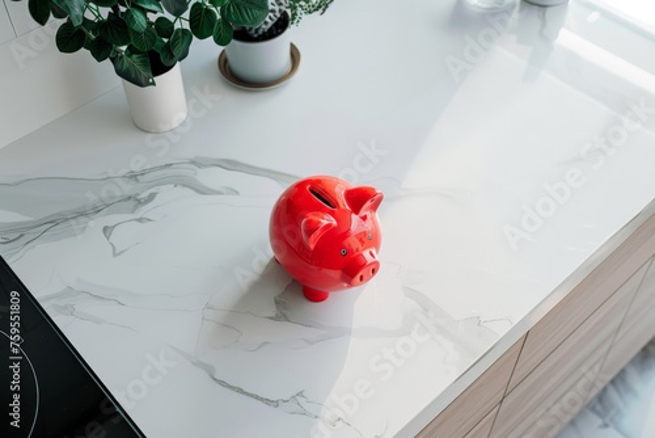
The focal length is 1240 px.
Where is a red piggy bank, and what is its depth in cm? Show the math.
Position in the image: (326, 234)
Edges: (321, 176), (333, 291)
Size in pixels = √((333 − 321)² + (291 − 176)²) = 116 px
Actual size ≈ 15.0 cm
Depth = focal length × actual size / size in pixels = 1240 × 15.0 / 116 = 160.3 cm
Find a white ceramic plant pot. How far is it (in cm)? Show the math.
Position in the image: (157, 102)
Edges: (134, 121), (182, 84)
Size in pixels = √((182 − 134)² + (121 − 84)²) = 61 px
Actual size ≈ 9.2 cm
Depth = focal length × actual size / size in pixels = 1240 × 9.2 / 61 = 187.0 cm
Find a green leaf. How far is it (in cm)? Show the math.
Position in the image: (134, 68)
Edges: (115, 57), (153, 80)
Size in pixels = √((153 − 115)² + (80 − 57)²) = 44 px
Actual size ≈ 6.3 cm
Depth = focal length × actual size / size in pixels = 1240 × 6.3 / 44 = 177.5 cm
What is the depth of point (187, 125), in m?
1.92
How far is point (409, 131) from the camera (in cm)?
190.5
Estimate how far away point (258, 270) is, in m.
1.72
